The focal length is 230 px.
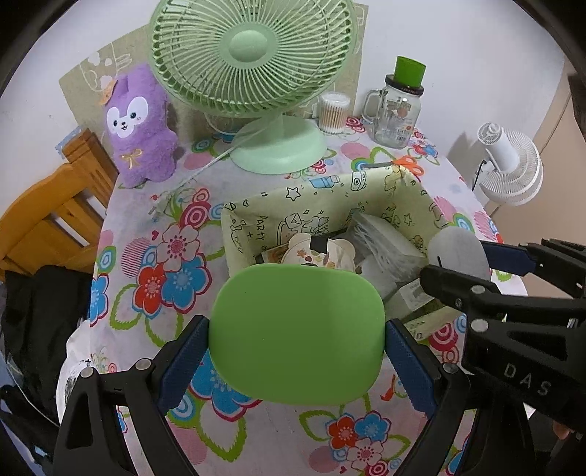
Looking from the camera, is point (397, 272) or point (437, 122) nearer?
point (397, 272)

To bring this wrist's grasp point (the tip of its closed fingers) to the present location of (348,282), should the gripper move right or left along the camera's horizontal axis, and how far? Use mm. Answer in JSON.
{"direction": "right", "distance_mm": 28}

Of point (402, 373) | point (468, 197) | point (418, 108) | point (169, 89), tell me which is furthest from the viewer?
point (468, 197)

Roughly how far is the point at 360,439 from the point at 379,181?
0.913 ft

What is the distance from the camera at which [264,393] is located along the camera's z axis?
0.097 m

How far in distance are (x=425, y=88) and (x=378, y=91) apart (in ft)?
0.786

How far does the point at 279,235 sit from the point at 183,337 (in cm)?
16.2

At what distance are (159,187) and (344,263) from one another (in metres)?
0.346

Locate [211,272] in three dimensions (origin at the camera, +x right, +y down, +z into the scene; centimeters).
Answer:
(-10.5, 2.1, 26.6)

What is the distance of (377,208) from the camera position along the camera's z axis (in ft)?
0.834

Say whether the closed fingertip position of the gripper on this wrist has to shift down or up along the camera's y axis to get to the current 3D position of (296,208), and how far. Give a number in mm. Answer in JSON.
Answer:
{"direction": "up", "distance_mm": 79}

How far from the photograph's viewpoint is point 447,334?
0.225 m

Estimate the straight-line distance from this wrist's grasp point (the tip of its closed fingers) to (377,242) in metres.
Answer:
0.124

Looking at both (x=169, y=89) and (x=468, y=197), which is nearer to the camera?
(x=169, y=89)

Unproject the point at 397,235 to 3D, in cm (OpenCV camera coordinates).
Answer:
(11.2, -2.3, 23.0)

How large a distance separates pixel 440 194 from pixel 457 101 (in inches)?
17.33

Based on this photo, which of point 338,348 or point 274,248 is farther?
point 274,248

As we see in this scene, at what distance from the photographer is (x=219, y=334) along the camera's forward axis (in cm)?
10.6

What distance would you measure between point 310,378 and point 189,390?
18.5 cm

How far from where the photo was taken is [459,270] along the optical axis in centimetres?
10.8

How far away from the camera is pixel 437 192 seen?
1.099 ft

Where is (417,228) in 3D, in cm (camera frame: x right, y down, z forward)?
(13.2, -2.9, 21.7)

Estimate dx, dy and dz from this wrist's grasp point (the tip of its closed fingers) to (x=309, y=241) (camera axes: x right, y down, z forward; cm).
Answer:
(1.5, -4.9, 10.5)

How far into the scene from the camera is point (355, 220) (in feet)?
0.781

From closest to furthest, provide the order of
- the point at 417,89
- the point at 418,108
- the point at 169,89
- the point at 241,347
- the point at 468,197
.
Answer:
the point at 241,347, the point at 169,89, the point at 417,89, the point at 418,108, the point at 468,197

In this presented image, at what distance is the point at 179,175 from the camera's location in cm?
35.3

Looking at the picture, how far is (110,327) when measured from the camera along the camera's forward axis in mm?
225
